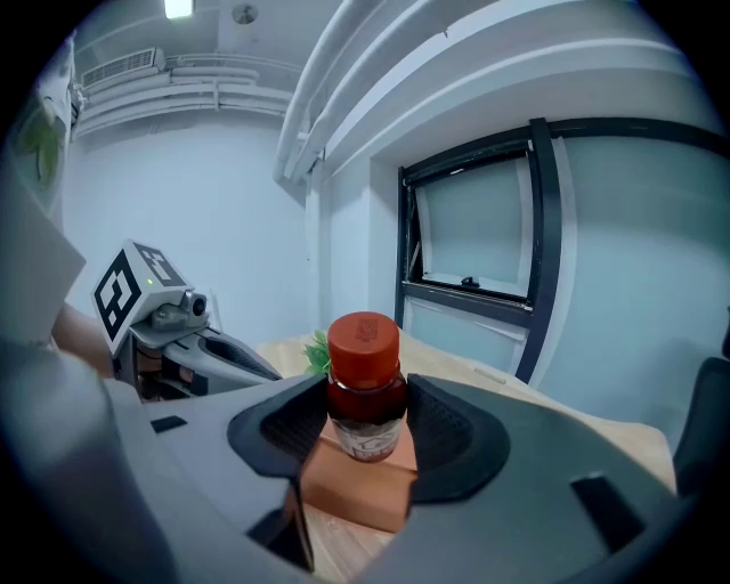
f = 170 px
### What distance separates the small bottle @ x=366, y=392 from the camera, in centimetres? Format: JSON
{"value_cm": 7.4}

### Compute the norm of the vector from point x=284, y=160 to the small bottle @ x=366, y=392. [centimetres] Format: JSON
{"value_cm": 185.9}

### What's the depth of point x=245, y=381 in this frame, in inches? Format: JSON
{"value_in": 4.2}

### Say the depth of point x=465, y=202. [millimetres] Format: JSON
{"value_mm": 943}

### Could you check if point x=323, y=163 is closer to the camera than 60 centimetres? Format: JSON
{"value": false}

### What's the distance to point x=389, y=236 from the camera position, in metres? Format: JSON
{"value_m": 1.198}

